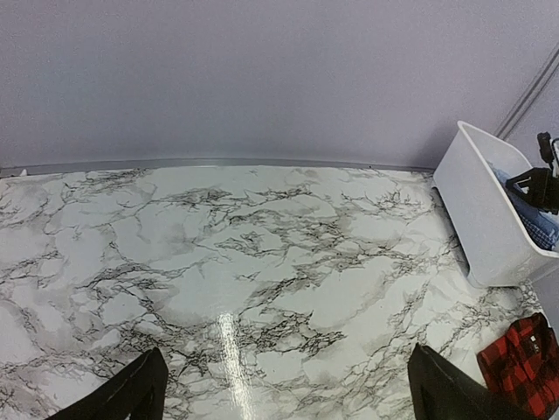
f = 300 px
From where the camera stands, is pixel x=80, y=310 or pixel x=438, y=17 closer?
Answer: pixel x=80, y=310
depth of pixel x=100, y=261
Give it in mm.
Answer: 340
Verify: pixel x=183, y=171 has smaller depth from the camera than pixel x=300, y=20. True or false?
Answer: false
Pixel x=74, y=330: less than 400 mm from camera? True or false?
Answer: true
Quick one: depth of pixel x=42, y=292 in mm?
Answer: 285
